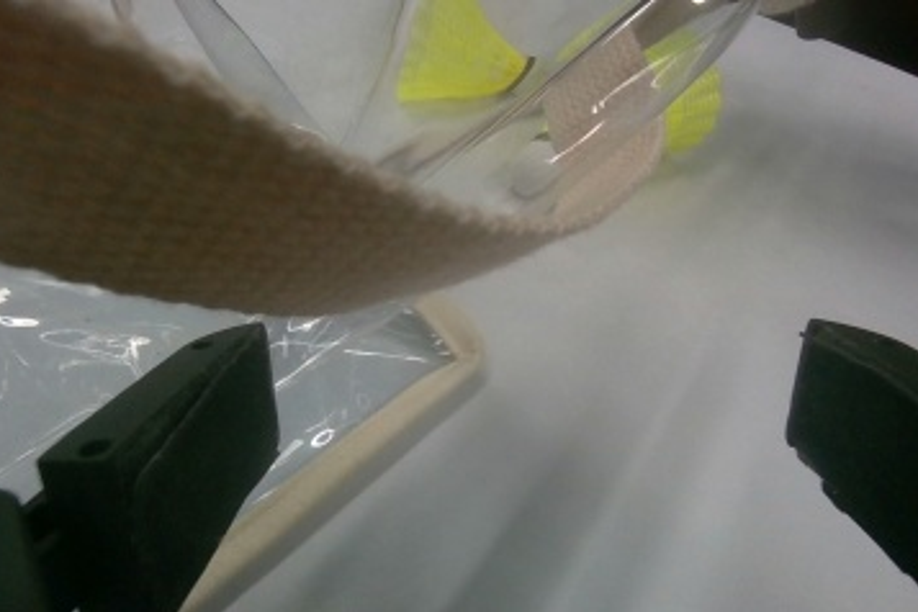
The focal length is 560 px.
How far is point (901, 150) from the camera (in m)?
0.37
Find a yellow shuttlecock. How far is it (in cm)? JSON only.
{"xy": [461, 63], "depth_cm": 27.4}
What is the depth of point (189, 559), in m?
0.07
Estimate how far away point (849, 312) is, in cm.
24.3
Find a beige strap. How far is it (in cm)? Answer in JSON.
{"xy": [122, 181], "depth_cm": 3.9}
